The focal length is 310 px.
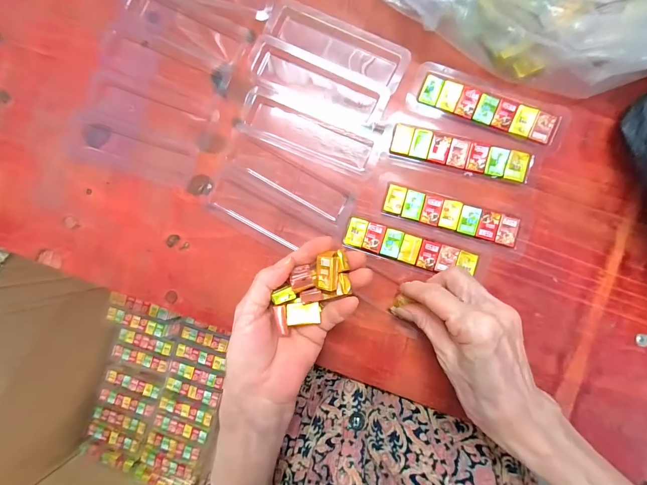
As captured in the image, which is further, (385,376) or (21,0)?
(21,0)

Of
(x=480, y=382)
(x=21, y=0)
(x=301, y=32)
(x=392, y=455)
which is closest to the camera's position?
(x=480, y=382)

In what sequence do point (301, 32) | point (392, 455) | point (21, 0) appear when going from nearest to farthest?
point (392, 455)
point (301, 32)
point (21, 0)

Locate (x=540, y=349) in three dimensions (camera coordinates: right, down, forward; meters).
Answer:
(0.196, 0.097, 0.275)

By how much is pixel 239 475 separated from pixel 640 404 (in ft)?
1.134

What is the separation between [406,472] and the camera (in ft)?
0.860

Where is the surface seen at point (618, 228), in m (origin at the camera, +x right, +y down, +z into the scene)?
(0.260, -0.013, 0.269)

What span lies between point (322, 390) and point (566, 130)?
34.0 centimetres

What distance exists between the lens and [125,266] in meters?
0.314

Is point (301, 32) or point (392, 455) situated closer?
point (392, 455)

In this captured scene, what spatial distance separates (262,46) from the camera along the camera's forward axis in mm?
295

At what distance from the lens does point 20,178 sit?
0.324 meters

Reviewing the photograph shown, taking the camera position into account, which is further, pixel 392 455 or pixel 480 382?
pixel 392 455

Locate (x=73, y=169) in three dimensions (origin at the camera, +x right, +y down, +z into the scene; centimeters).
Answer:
(-26.4, -7.7, 32.3)

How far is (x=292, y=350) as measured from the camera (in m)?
0.231

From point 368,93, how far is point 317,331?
0.221m

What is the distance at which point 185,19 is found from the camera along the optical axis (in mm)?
312

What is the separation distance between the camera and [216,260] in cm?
30.5

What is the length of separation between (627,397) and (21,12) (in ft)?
2.338

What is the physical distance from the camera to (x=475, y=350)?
0.201 metres

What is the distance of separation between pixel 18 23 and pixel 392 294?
0.493 meters

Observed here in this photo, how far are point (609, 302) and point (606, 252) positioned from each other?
1.75 inches

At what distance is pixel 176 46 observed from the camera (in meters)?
0.313
